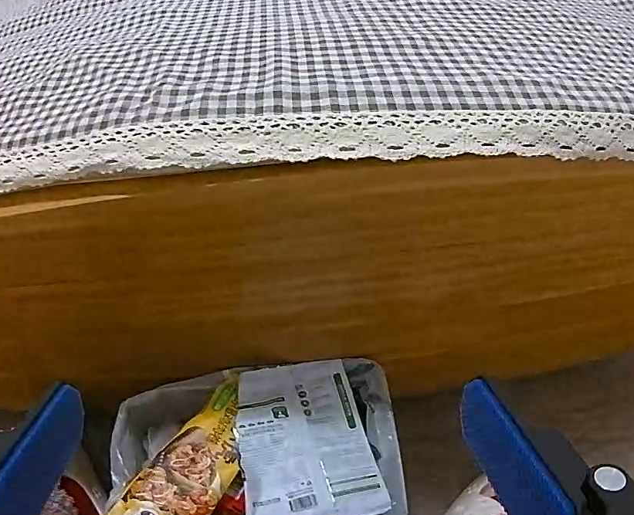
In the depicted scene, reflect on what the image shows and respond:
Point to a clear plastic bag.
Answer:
(138, 423)

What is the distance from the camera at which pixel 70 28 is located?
485 millimetres

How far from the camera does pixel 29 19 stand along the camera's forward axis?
54.7cm

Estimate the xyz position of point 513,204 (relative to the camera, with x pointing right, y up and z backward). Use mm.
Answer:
(136, 35, -309)

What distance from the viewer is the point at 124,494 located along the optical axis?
0.383 meters

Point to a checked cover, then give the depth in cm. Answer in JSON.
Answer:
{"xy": [293, 45], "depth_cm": 37.0}

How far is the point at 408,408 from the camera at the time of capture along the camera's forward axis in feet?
1.994

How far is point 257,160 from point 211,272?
91 mm

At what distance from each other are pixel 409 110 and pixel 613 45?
269 mm

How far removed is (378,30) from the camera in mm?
386

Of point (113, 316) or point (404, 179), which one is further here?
point (113, 316)

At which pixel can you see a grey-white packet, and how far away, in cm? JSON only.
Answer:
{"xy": [308, 446], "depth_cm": 40.6}

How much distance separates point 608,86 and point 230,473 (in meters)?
0.466

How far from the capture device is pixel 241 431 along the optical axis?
16.28 inches

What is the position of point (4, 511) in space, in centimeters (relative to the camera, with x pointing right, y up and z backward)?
(-5.7, -4.8, -6.5)

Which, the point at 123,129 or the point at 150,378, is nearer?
the point at 123,129

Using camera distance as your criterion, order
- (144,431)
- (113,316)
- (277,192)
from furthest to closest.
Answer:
1. (144,431)
2. (113,316)
3. (277,192)

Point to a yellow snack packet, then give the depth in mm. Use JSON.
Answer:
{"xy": [169, 496], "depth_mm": 381}

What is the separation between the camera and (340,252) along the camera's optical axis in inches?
12.63

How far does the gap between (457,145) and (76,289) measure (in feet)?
0.937

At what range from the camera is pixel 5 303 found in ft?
1.101
